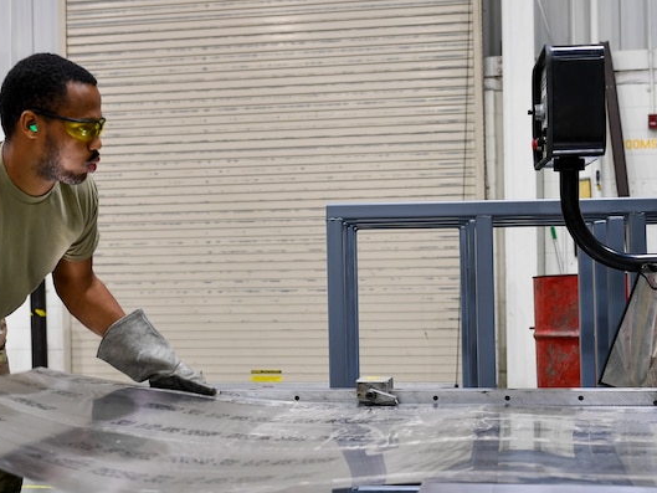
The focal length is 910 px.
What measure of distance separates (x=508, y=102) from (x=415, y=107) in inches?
30.4

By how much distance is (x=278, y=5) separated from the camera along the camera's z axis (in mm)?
7993

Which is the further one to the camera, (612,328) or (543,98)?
(612,328)

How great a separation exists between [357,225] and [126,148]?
5308mm

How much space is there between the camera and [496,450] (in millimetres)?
1758

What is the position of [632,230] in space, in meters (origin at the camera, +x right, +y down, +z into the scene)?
(1.07, -0.06, 3.26)

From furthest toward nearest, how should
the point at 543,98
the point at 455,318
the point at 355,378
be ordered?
the point at 455,318 > the point at 355,378 > the point at 543,98

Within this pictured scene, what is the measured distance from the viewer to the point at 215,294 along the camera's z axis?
799 centimetres

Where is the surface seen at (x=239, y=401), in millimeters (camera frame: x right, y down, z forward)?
(-239, 415, 2427)

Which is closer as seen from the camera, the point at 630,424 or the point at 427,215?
the point at 630,424

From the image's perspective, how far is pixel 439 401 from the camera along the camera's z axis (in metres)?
2.40

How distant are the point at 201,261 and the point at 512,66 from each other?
3099mm

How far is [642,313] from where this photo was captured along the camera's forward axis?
2.98 meters

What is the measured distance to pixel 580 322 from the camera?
3297mm

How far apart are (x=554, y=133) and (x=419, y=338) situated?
5239mm

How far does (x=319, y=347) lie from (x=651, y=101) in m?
3.38

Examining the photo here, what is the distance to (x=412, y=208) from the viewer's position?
319 centimetres

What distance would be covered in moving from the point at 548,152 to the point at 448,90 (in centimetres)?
529

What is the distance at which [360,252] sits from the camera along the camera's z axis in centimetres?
781

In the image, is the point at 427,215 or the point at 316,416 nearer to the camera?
the point at 316,416

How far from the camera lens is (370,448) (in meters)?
1.80

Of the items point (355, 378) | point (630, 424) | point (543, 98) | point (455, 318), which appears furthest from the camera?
point (455, 318)

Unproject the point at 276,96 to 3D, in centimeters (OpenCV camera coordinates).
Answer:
(-46, -131, 799)
